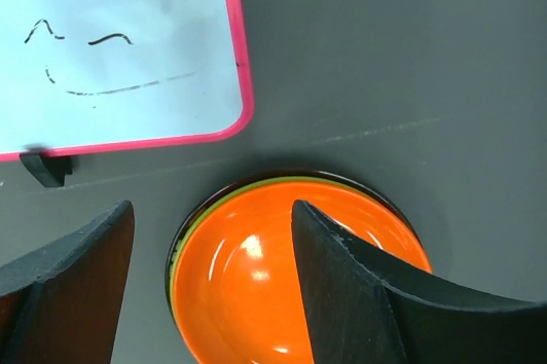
Q: Is the fingertip distance to the orange plate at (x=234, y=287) shorter than 8 inches?
A: yes
Q: Can you see if the whiteboard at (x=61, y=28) is left of the fingertips?
A: yes
Q: Give the along-axis distance from the fingertip plane to the whiteboard.
A: approx. 2.6 inches
